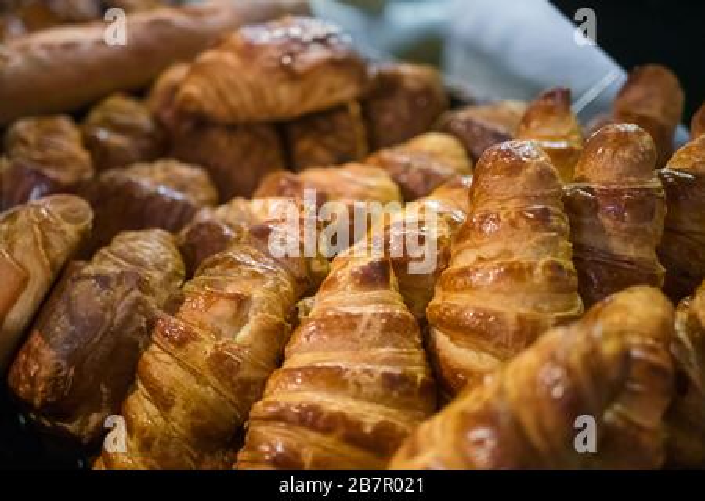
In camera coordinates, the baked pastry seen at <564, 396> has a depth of 358 mm.
